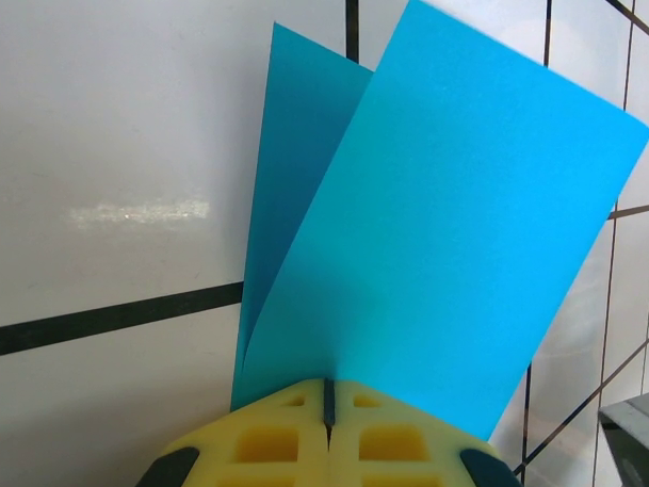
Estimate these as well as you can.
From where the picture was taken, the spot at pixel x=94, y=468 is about 6.6 cm away.
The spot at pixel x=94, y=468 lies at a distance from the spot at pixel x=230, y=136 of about 5.9 cm.
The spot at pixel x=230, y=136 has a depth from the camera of 7.6 cm.
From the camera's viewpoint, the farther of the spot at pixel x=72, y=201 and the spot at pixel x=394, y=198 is the spot at pixel x=394, y=198.
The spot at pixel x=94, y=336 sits 6.4 cm from the camera.
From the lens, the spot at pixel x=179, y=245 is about 7.1 cm away.
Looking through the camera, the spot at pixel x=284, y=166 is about 8.3 cm away.
